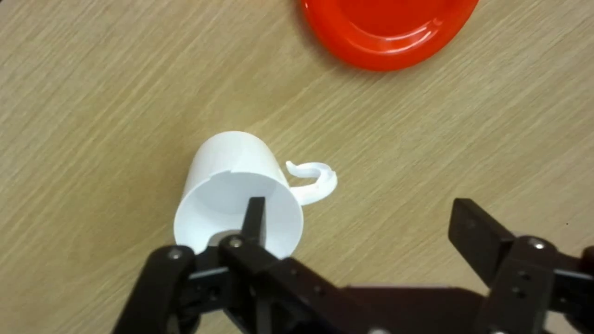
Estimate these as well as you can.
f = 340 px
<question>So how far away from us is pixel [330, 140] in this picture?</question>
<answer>about 27.4cm</answer>
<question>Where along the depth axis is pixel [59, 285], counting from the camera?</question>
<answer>about 27.9cm</answer>
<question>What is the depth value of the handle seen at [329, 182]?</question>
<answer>about 21.0cm</answer>
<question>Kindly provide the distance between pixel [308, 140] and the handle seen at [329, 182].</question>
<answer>about 6.8cm</answer>
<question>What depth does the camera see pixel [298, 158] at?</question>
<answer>about 27.4cm</answer>
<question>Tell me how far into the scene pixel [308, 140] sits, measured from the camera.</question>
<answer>about 27.0cm</answer>
